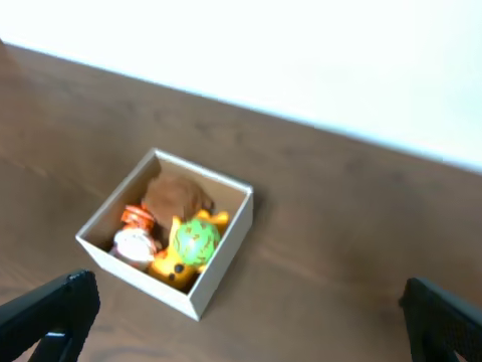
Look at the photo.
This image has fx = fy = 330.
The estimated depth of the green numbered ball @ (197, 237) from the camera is 426 millimeters.
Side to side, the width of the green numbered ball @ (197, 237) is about 56 millimeters.
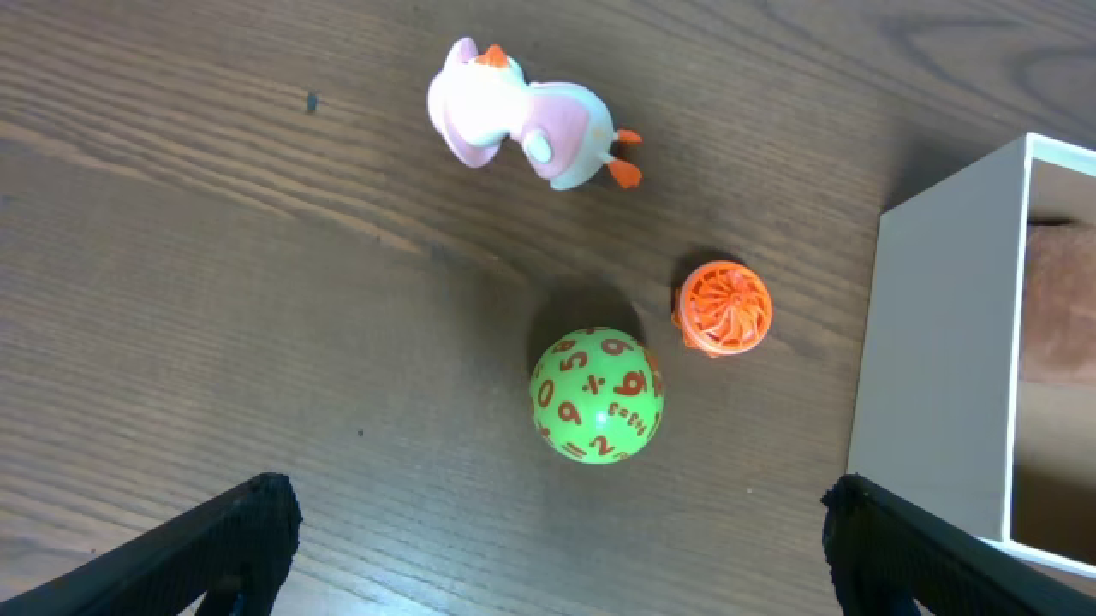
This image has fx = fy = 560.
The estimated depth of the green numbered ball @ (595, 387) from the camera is 246 millimeters.
